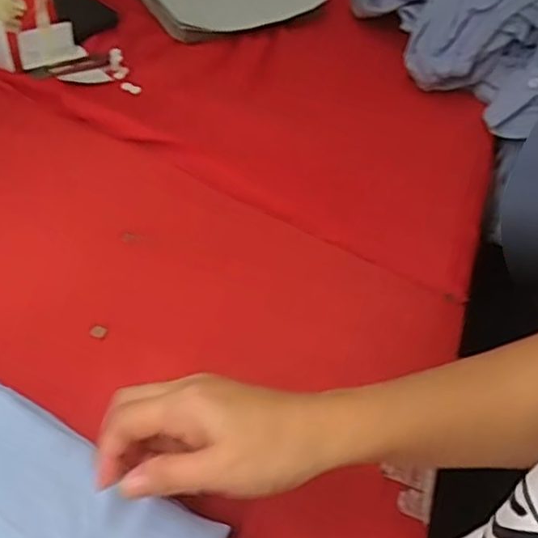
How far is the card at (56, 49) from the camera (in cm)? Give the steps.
Opposite edges: (21, 67), (86, 51)
Real size ≈ 7.4 cm
Size in pixels = √((86 - 21)² + (67 - 51)²) = 67 px
Focal length ≈ 620 px
Depth = focal length · real size / size in pixels = 620 · 7.4 / 67 = 68.5 cm
